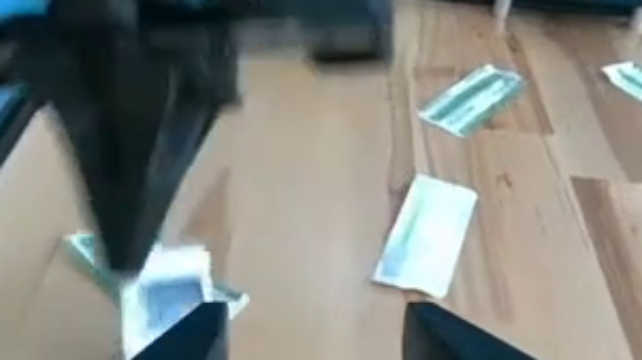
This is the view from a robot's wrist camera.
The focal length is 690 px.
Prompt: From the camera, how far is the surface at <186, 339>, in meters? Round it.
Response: 0.09 m

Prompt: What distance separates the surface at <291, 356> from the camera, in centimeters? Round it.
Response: 29 cm

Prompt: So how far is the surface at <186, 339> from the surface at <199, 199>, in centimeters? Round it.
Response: 28 cm

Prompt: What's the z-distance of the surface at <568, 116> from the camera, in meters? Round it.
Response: 0.46 m

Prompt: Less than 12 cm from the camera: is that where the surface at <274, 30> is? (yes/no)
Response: no

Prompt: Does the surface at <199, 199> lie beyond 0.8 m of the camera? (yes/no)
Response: no

